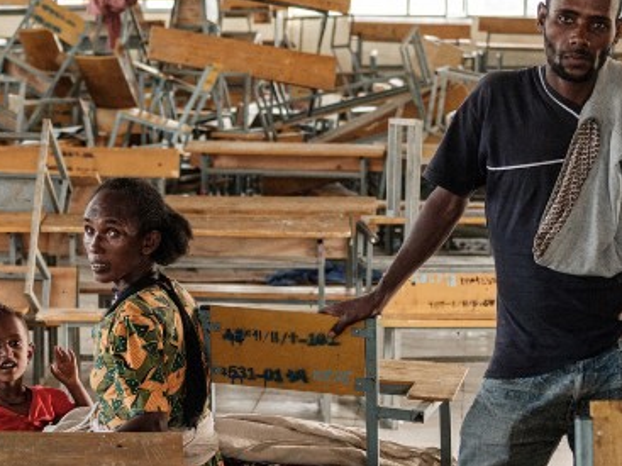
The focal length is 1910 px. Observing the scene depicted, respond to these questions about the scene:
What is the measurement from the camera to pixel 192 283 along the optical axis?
276 inches

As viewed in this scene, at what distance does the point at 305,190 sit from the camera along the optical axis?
1042cm

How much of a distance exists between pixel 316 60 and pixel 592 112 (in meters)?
7.46

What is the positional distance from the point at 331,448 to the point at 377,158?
6117 mm

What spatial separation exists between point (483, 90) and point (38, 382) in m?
3.41

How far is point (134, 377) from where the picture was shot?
3.15 metres

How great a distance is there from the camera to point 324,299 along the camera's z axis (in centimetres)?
679

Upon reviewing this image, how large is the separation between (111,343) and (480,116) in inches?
28.4

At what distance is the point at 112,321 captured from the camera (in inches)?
124

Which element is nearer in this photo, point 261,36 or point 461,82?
point 461,82

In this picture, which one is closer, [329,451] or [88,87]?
[329,451]

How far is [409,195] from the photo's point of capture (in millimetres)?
7336

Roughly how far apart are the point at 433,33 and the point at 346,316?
1613 cm

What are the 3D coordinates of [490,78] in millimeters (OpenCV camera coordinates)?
(295, -254, 3185)

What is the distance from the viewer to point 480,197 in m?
9.03

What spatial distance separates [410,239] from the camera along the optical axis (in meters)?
3.35

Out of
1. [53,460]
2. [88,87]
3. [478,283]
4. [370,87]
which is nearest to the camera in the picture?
[53,460]

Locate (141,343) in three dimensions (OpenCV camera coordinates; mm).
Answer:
(-280, 182, 3140)

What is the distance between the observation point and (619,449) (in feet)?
8.78

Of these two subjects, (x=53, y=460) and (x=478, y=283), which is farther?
(x=478, y=283)

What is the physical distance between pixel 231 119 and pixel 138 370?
919 centimetres

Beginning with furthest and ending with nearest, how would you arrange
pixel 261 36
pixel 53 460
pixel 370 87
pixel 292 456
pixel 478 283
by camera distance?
1. pixel 261 36
2. pixel 370 87
3. pixel 478 283
4. pixel 292 456
5. pixel 53 460

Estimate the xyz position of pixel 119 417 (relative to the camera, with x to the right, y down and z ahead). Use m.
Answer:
(-0.32, 0.31, 3.16)
